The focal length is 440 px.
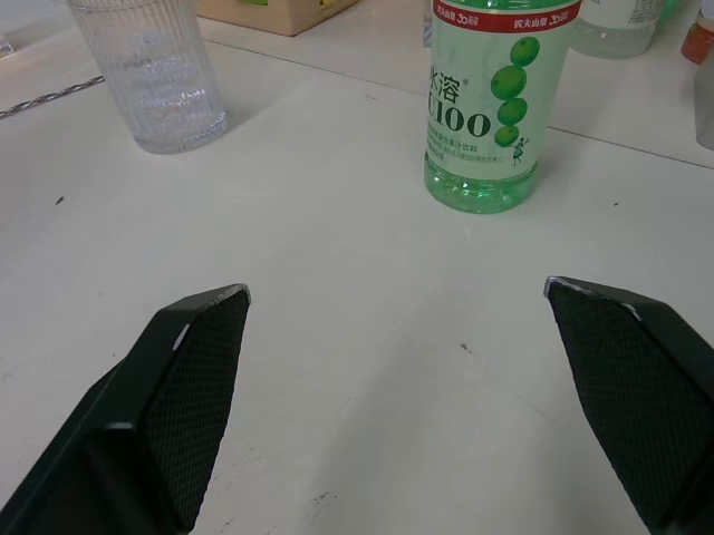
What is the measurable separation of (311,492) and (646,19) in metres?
0.404

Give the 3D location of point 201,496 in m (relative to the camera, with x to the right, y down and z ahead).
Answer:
(-0.026, 0.040, 0.073)

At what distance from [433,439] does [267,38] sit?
0.411 metres

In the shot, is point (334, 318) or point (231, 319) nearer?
point (231, 319)

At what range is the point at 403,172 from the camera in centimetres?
27.3

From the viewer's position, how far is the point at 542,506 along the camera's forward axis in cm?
13.7

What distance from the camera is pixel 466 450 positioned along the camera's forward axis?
0.155 metres

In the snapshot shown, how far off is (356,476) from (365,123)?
23.8 centimetres

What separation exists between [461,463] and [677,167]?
0.227 metres

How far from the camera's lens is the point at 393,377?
0.177 m

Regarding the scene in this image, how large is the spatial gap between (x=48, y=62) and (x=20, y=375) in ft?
1.207

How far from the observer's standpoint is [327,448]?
0.523 ft

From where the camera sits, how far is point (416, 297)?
0.206 m

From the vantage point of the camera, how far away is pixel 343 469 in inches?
6.06

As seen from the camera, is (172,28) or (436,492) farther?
(172,28)

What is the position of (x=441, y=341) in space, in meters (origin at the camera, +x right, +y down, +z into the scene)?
(0.036, 0.034, 0.188)

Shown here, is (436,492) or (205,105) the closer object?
(436,492)

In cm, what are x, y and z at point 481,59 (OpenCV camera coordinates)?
(5.3, -8.5, 18.5)

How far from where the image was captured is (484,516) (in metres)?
0.139

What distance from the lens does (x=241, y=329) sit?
0.100m

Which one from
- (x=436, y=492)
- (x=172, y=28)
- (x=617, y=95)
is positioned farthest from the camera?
(x=617, y=95)

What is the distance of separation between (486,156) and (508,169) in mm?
15

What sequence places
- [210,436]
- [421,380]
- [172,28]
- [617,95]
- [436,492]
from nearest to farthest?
[210,436] → [436,492] → [421,380] → [172,28] → [617,95]
